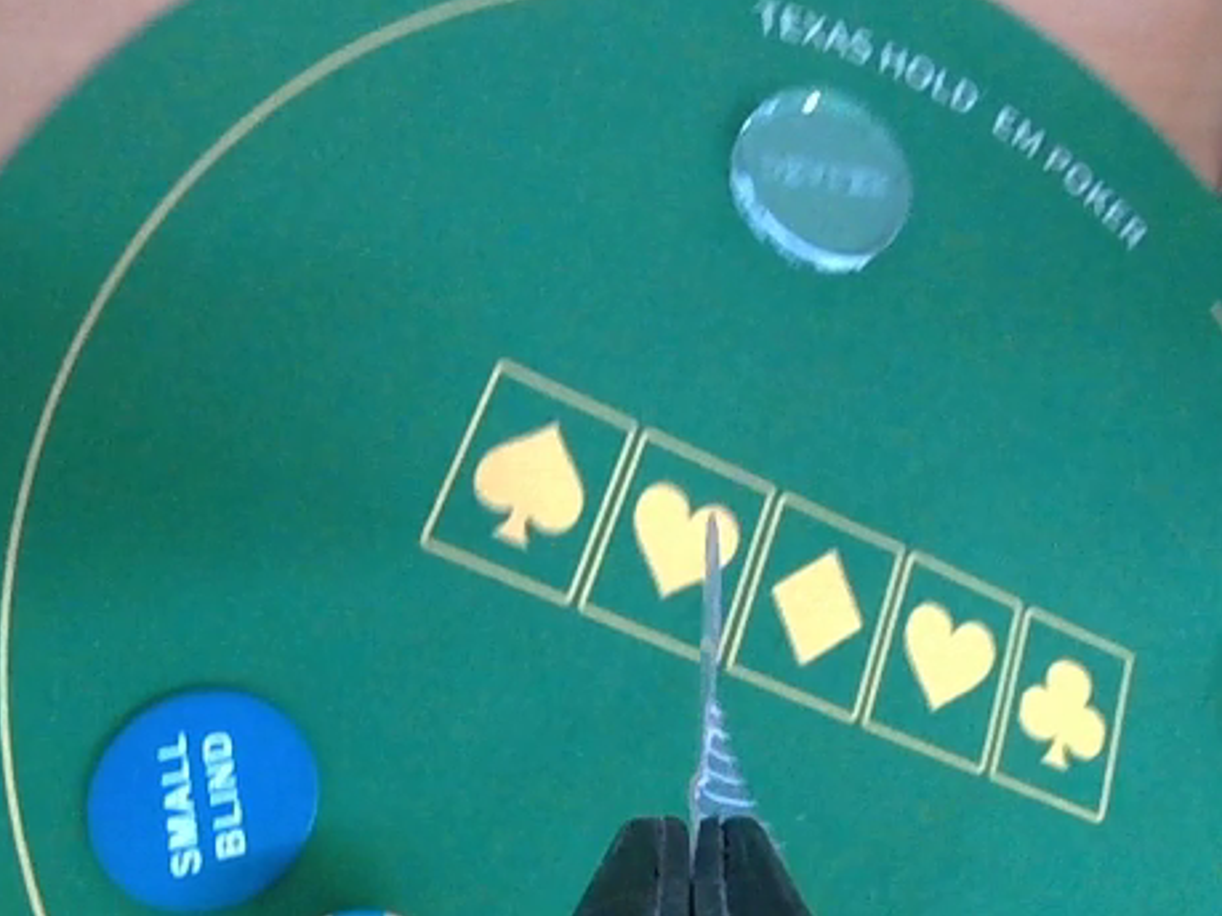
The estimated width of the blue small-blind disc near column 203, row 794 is 4.9 cm.
